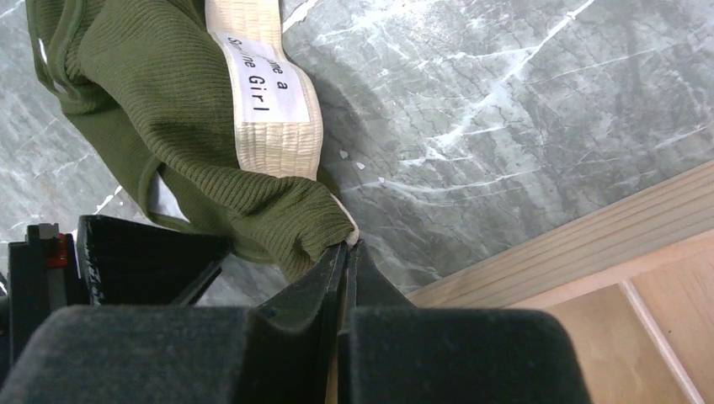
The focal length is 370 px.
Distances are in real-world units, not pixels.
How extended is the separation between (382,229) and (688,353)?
0.151 m

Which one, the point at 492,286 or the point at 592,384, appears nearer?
the point at 492,286

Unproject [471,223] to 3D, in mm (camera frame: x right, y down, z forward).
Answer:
(54, 12, 183)

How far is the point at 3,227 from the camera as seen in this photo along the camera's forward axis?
31.7cm

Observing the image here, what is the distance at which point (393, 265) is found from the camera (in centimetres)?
20.4

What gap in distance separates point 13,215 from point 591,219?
42.4cm

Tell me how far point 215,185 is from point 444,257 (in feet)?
0.386

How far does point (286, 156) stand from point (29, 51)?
0.736 ft

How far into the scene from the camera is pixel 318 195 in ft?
0.484

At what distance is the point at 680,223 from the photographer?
12.1 centimetres

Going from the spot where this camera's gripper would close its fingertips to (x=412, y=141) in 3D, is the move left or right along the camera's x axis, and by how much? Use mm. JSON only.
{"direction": "right", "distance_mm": 30}

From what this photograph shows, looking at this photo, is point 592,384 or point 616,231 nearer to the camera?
point 616,231

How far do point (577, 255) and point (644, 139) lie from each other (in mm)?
58

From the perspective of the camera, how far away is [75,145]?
0.258 meters

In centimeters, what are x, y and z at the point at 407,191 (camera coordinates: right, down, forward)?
(2.2, -0.5, 18.9)

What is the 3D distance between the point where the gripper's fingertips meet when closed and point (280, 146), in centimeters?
5.3

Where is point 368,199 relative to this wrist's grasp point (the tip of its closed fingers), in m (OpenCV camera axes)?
(0.008, -0.019, 0.048)

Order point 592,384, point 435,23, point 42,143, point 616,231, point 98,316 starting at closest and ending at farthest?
point 98,316 → point 616,231 → point 435,23 → point 592,384 → point 42,143

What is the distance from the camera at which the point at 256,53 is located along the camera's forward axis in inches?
6.75

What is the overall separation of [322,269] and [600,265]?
0.317 ft

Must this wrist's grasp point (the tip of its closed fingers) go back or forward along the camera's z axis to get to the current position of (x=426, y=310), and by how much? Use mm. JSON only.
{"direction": "back", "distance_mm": 116}

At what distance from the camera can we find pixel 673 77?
14.1 centimetres

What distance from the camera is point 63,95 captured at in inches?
8.85

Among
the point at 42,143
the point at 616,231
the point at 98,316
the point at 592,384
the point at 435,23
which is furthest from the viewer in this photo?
the point at 42,143

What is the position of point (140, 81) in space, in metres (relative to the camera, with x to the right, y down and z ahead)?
(-0.095, -0.050, 0.153)

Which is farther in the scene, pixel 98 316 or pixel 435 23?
pixel 435 23

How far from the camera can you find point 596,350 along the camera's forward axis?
0.178 m
